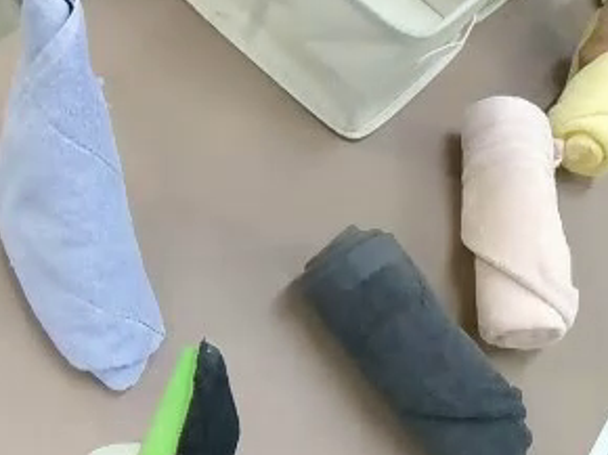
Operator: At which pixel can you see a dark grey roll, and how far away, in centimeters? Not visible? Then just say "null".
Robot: (x=416, y=351), 50.9 cm
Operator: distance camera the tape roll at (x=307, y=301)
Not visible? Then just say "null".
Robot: null
